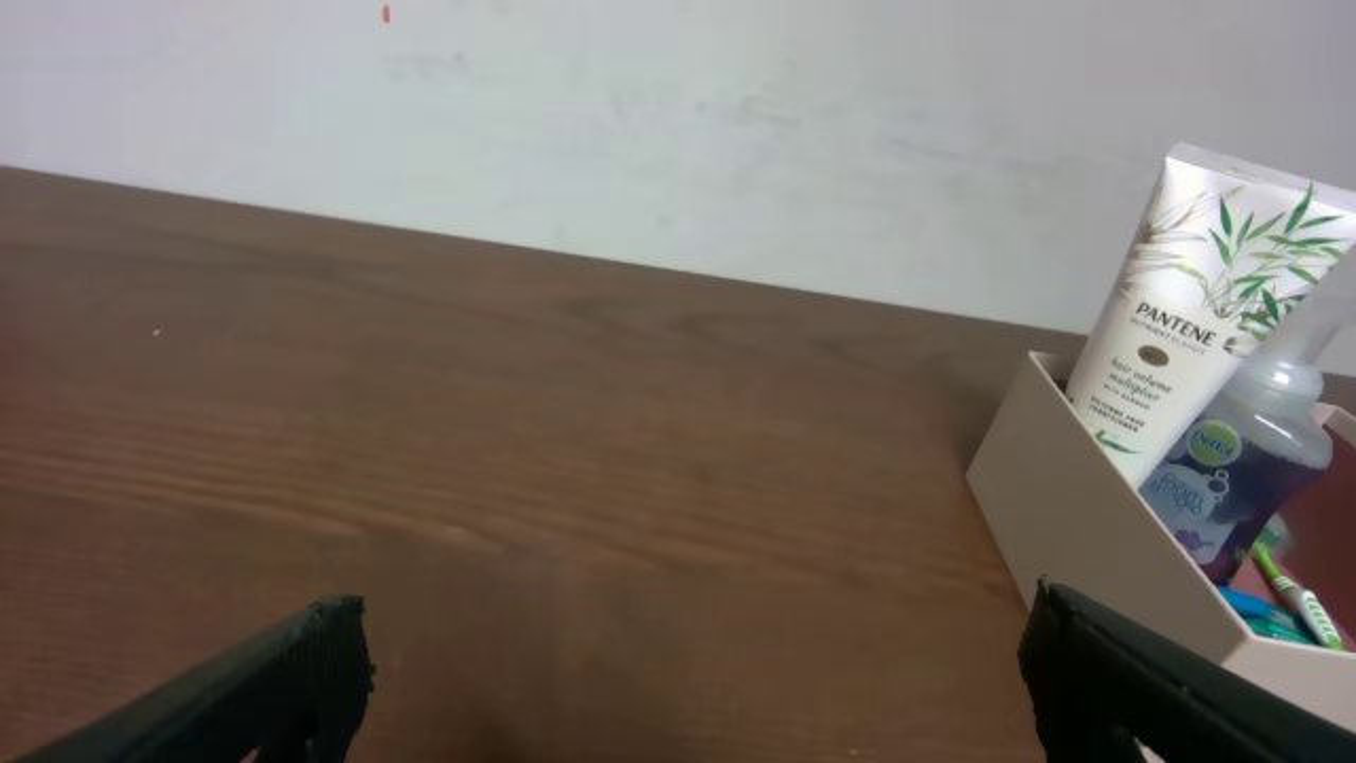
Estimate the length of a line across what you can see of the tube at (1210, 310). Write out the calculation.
True size ≈ 6.5 cm
Opposite edges: (1134, 242), (1253, 348)
Apparent size = √((1253 - 1134)² + (348 - 242)²) = 159 px
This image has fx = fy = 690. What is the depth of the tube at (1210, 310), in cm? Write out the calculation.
Distance from the camera = focal length × true size / apparent size = 690 × 6.5 / 159 = 28.2 cm
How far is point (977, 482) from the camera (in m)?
0.409
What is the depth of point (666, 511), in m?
0.357
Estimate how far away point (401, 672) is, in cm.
25.8
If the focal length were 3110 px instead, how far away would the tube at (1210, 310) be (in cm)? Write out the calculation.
Distance from the camera = focal length × true size / apparent size = 3110 × 6.5 / 159 = 127.1 cm
